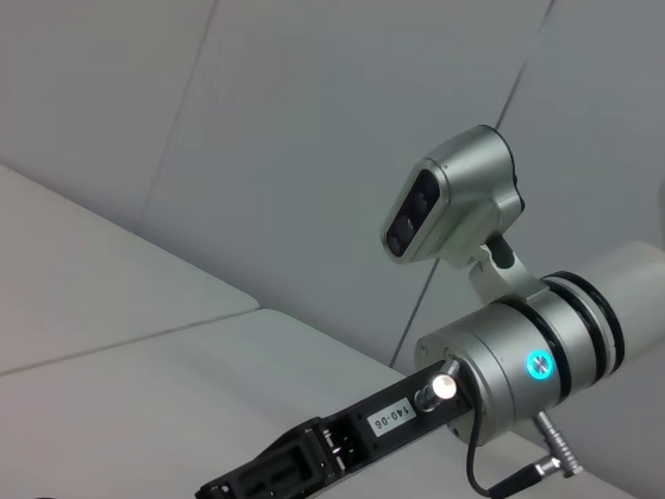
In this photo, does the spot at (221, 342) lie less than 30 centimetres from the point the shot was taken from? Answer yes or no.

no

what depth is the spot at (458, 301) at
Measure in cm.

75

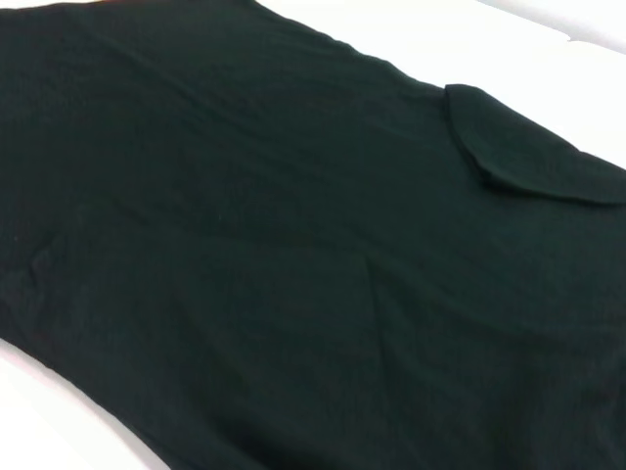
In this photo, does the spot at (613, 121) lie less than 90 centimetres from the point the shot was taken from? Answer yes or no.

yes

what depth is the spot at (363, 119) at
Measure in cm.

52

